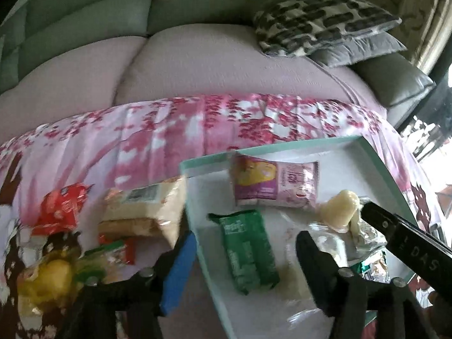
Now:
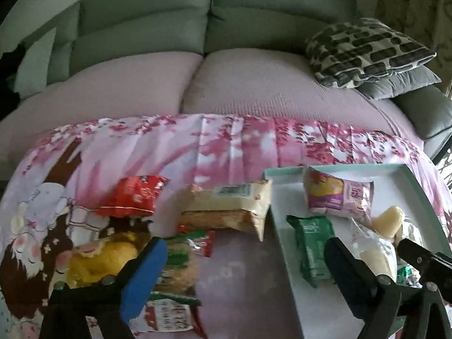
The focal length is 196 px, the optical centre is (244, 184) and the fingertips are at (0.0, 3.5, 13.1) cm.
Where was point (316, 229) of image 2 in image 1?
[241, 228]
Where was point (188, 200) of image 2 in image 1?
[103, 209]
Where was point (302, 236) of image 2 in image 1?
[224, 238]
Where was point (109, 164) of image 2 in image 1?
[42, 177]
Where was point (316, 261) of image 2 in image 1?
[242, 266]
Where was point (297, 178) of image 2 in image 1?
[222, 167]
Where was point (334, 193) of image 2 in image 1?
[265, 181]
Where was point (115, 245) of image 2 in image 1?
[47, 265]
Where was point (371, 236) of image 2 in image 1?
[315, 229]
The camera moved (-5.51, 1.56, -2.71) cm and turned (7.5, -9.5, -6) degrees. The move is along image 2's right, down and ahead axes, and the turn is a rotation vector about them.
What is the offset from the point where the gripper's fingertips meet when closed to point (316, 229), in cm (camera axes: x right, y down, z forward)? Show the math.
Match in image 1: (241, 228)
Lens distortion: too large to triangulate
Estimated depth ≈ 19.2 cm
Right of the camera ≈ 7.6 cm
Down from the camera ≈ 4.7 cm
From the fingertips = (right, down, depth) - fingertips = (7.6, 4.7, 19.2) - (0.0, 3.5, 13.1) = (7.6, 1.2, 6.1) cm
If I closed now, would that point be between the fingertips? no
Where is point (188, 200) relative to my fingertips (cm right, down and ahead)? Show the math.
Match in image 1: (103, 209)
Lens distortion: too large to triangulate
Estimated depth ≈ 20.1 cm
Right of the camera = (x - centre x) * depth / focal length = (188 - 244) * 20.1 / 196 = -5.7 cm
Down from the camera = (y - centre y) * depth / focal length = (200 - 184) * 20.1 / 196 = 1.6 cm
From the fingertips = (right, down, depth) - fingertips = (-5.7, 1.6, 20.1) - (0.0, 3.5, 13.1) = (-5.7, -1.9, 7.0) cm
If I closed now, would that point be between the fingertips? no
